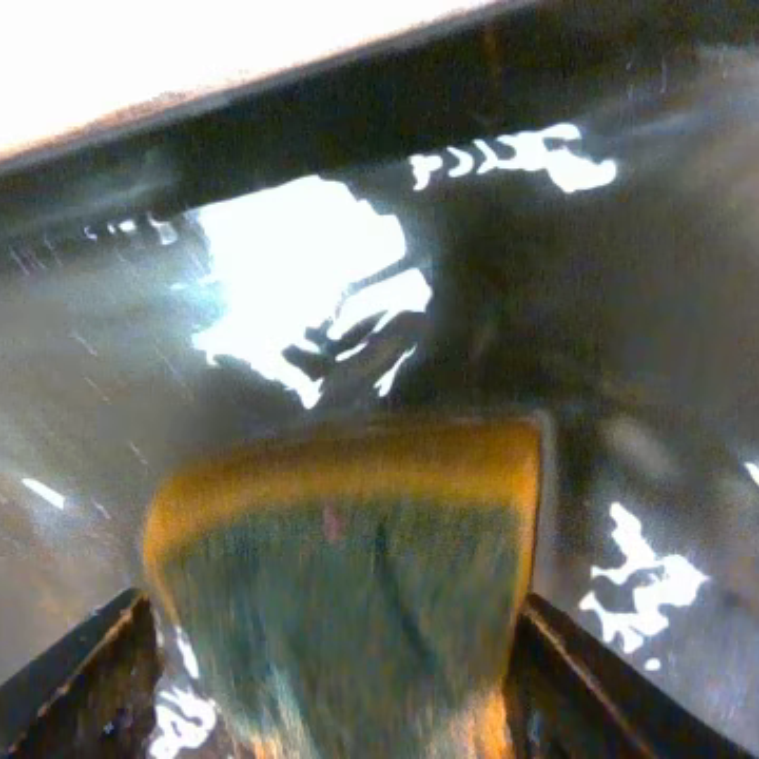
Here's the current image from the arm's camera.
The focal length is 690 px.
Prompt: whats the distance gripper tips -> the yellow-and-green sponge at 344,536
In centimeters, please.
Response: Roughly 2.2 cm.

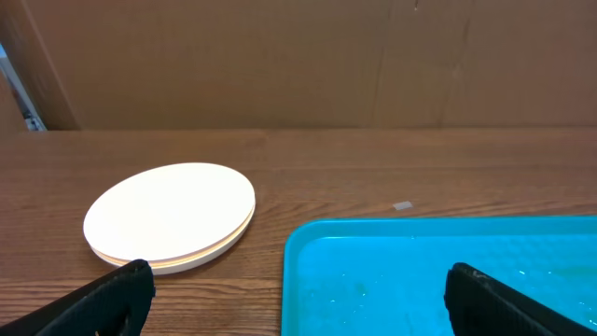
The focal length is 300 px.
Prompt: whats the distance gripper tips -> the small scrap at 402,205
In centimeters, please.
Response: Roughly 33.3 cm.

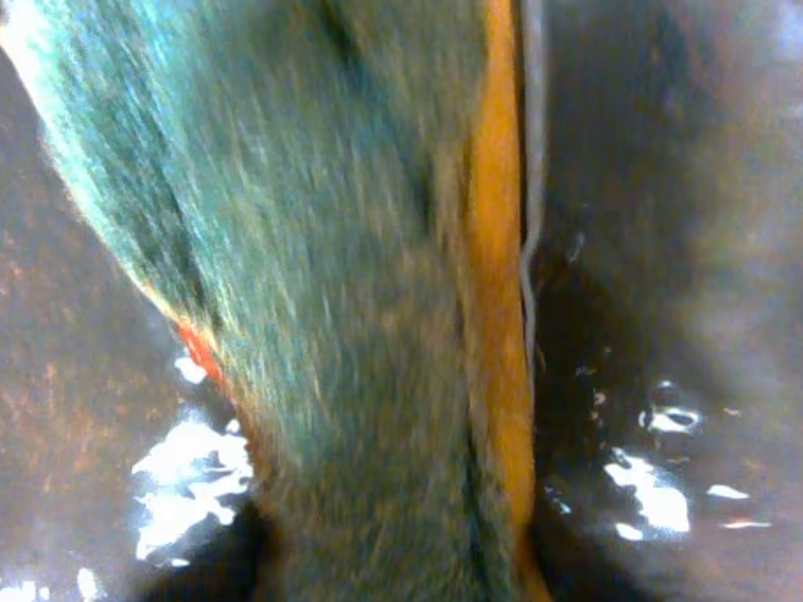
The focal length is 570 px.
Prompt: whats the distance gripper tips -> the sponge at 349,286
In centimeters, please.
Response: Roughly 4.7 cm.

